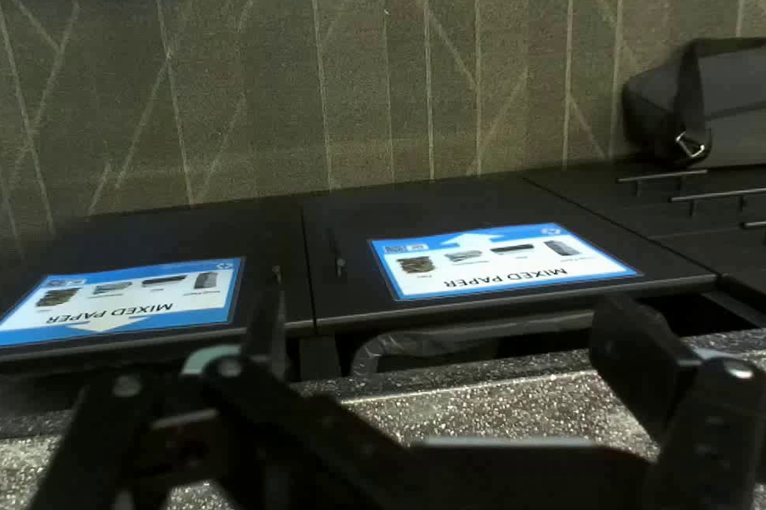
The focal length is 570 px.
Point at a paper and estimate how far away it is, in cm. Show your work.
Pixel: (504, 258)
Edge pixels: (383, 271), (597, 249)
Span in the image = sqrt((597 - 383)**2 + (271 - 249)**2) = 215 px
Real span ~ 27.4 cm
Depth = focal length * real span / span in the image = 570 * 27.4 / 215 = 72.6 cm
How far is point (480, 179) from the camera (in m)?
1.171
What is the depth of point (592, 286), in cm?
63.0
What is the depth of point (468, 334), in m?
0.619
